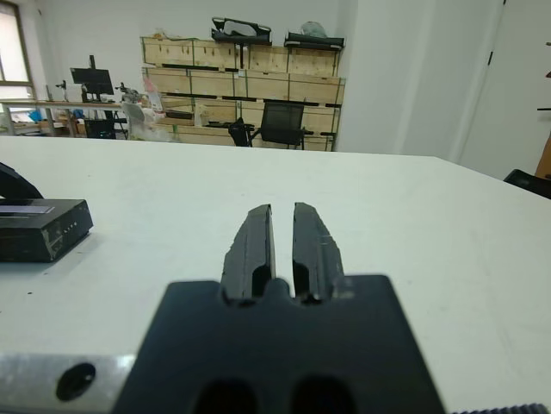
nearer to lens (pixel (526,88) / the block at (39,226))	The block at (39,226).
camera range to pixel (396,139)	2.7 metres.
d(pixel (360,174), pixel (117,171))	0.4 metres.
